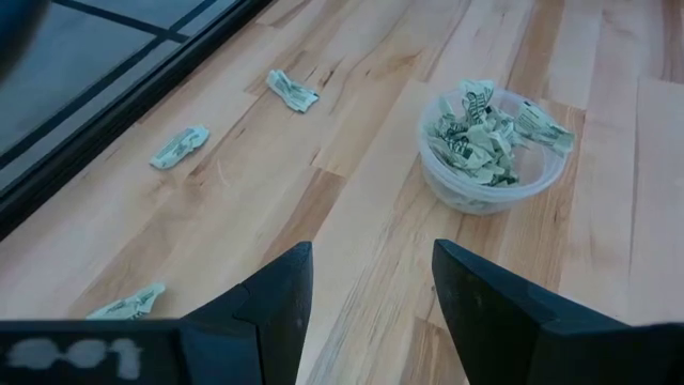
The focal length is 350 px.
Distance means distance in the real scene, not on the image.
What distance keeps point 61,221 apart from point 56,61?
210.0 centimetres

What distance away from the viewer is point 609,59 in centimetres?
38.1

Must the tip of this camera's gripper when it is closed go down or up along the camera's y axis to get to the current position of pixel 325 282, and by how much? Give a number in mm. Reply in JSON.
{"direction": "down", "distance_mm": 43}

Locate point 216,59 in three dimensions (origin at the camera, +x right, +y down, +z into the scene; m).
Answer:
(-0.148, -0.158, 0.397)

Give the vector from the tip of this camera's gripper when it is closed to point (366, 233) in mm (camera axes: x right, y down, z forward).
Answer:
(7, 10, 160)

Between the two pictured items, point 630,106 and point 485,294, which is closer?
point 485,294

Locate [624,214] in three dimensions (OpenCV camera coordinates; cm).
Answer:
(22.4, 1.4, 27.3)

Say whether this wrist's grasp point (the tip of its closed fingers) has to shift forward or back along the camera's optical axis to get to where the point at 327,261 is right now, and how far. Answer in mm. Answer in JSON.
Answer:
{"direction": "forward", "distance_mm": 147}

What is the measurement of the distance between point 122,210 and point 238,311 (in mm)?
278

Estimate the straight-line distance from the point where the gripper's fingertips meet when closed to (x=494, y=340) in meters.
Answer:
0.045

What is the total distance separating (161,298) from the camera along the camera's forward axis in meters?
0.244

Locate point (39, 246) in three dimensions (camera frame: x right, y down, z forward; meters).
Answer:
(-0.240, 0.039, 0.269)

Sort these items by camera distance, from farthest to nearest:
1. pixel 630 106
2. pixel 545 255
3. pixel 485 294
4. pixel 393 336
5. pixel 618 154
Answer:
pixel 630 106
pixel 618 154
pixel 545 255
pixel 393 336
pixel 485 294

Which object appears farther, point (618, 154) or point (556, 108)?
point (556, 108)

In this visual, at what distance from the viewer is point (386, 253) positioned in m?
0.259

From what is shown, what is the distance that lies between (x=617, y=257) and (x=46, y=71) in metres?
2.374

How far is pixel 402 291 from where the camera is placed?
243 mm

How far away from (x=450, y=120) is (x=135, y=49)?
210.7cm

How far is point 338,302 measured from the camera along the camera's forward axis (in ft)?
0.788

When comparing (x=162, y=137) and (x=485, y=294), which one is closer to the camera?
(x=485, y=294)

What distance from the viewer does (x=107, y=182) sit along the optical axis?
0.303 m

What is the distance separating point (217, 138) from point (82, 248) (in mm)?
141

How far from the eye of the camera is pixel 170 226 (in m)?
0.276

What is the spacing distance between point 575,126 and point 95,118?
0.455 meters

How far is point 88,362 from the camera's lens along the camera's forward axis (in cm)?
3.5

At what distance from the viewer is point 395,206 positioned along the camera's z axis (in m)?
0.282

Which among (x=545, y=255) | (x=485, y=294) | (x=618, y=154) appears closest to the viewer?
(x=485, y=294)
